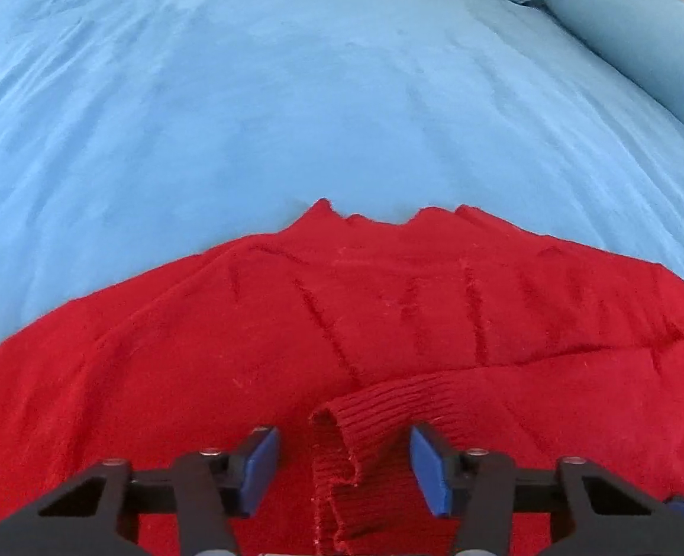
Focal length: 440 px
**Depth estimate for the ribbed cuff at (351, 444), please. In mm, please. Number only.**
129

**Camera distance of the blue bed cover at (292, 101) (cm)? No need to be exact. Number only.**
29

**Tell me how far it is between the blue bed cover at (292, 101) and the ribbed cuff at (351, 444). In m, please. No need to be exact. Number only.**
0.24

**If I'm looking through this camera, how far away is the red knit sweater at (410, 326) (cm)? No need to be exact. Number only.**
18

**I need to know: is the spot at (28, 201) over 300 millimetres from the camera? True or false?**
false

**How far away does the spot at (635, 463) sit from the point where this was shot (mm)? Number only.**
142

